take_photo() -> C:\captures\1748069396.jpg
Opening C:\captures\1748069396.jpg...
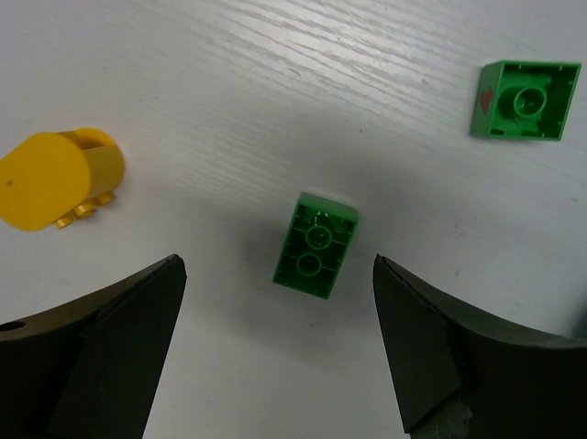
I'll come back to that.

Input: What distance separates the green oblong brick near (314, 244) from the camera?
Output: 184 millimeters
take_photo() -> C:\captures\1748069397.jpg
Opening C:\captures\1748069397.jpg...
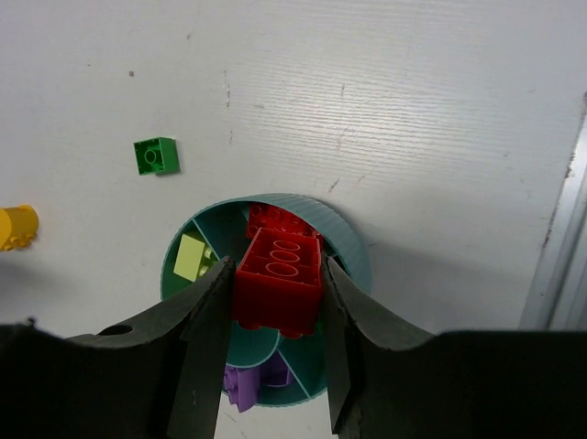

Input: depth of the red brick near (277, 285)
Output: 128 millimeters
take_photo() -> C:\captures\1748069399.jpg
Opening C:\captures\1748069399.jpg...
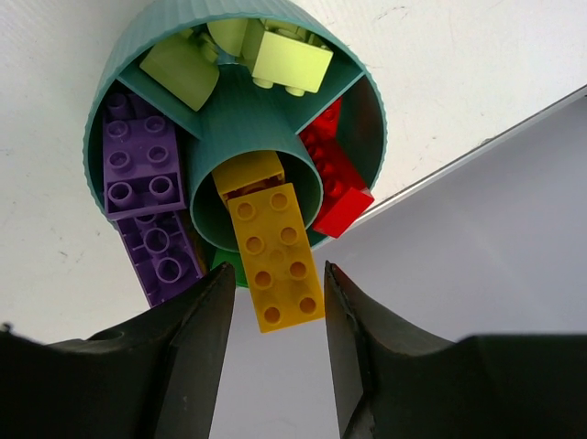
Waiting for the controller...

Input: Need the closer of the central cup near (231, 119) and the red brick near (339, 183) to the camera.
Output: the central cup
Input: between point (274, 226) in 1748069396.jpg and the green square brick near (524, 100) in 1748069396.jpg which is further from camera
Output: point (274, 226) in 1748069396.jpg
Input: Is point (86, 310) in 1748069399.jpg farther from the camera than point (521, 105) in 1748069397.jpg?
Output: yes
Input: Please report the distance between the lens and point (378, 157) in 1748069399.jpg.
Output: 193 millimeters
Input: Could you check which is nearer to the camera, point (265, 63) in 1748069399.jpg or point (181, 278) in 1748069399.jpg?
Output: point (265, 63) in 1748069399.jpg
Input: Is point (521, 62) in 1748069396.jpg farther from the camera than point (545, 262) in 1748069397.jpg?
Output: no
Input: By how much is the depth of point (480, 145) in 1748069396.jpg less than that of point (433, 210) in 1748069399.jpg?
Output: 212 millimeters
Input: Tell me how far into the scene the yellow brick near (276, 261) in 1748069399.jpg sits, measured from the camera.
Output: 164 millimeters
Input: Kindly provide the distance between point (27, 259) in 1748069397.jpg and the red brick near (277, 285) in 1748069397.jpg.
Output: 463 millimeters
